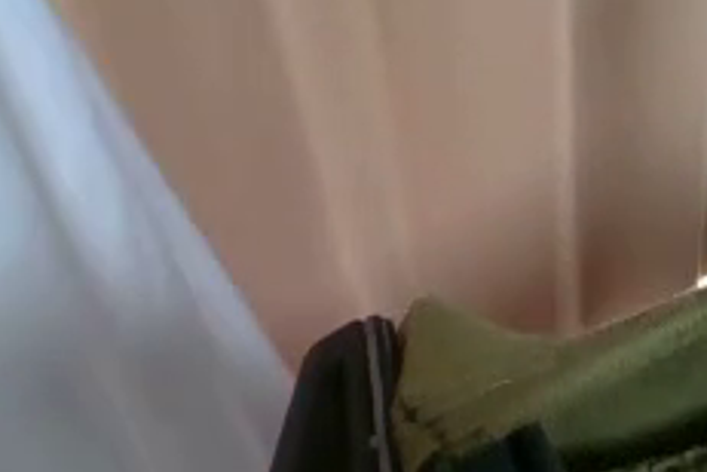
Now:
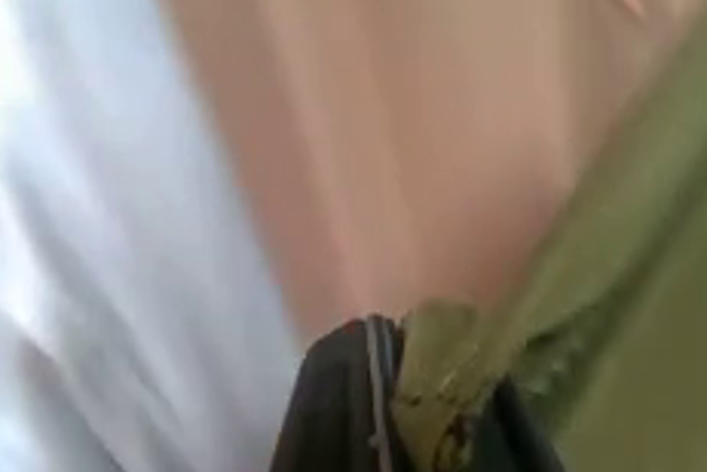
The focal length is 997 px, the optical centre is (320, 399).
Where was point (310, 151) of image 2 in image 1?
[257, 2]
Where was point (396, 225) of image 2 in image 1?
[360, 91]
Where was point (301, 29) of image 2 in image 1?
out of view
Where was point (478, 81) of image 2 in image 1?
out of view
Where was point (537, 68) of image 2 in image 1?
out of view
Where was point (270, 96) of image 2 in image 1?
out of view
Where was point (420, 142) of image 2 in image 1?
out of view
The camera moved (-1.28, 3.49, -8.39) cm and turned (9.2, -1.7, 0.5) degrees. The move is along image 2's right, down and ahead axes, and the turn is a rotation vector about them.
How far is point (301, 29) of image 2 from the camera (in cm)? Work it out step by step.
Same point in image 1: out of view, so can't triangulate
Estimated depth ≈ 58.8 cm
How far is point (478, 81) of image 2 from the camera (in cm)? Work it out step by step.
Same point in image 1: out of view, so can't triangulate
Estimated depth ≈ 67.5 cm
